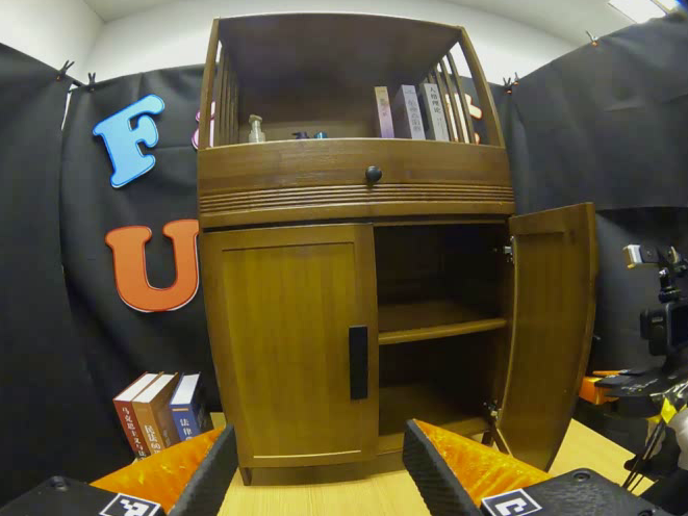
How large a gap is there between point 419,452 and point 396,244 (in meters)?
0.80

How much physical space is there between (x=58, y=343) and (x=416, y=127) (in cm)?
116.1

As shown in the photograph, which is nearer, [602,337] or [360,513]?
[360,513]

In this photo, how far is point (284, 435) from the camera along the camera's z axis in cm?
51.4

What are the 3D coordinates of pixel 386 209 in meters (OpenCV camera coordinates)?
(0.067, -0.087, 0.516)

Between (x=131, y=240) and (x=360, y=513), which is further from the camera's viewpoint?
(x=131, y=240)

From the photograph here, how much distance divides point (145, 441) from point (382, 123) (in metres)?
0.93

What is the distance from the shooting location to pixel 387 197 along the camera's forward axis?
51.7cm

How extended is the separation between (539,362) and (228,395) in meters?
0.53

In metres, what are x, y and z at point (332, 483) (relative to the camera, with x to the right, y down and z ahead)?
(-0.016, 0.523, 0.538)

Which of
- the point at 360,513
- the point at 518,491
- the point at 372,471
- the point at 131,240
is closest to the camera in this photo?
the point at 518,491

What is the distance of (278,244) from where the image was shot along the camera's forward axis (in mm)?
493

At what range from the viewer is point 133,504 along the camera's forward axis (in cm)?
5.4

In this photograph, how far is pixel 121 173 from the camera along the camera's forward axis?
0.84 m

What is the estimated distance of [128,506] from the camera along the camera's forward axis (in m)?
0.05

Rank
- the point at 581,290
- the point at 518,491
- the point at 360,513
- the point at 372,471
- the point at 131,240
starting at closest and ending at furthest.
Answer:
the point at 518,491
the point at 581,290
the point at 360,513
the point at 372,471
the point at 131,240

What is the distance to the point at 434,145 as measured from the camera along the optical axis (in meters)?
0.53

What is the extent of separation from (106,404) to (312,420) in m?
0.80

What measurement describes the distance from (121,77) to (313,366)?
124.7cm

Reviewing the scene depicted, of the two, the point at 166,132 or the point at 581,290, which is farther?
the point at 166,132

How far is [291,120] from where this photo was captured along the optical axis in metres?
0.85

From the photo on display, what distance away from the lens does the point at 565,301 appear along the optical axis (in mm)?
407

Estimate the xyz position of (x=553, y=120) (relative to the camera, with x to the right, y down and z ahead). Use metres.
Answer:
(0.830, -0.637, 1.026)
